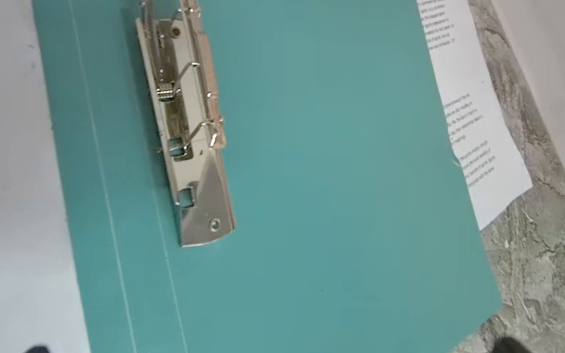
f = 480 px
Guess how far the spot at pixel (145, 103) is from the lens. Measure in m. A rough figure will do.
Around 0.21 metres.

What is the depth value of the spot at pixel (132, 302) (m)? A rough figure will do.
That's 0.20 metres.

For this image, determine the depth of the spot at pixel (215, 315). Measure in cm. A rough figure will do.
Around 22 centimetres.

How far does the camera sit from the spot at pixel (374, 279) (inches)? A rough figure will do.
Depth: 11 inches.

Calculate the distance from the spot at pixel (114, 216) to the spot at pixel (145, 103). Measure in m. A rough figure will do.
Somewhere around 0.05 metres.

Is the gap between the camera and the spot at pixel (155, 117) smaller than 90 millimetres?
no

